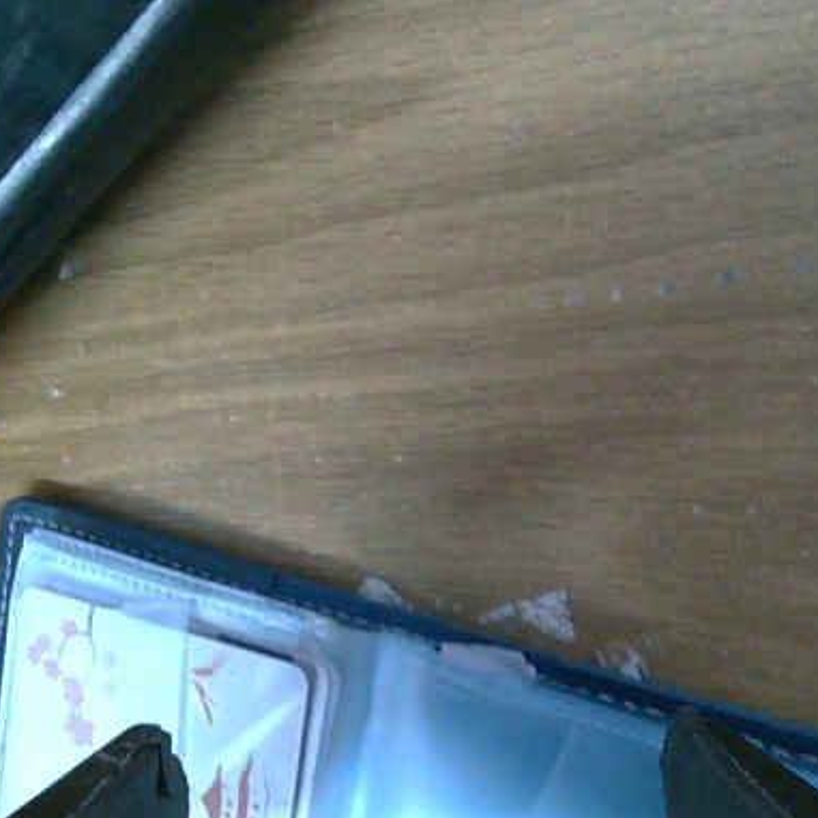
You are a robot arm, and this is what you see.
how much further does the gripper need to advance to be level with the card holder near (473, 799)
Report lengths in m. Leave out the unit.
0.008
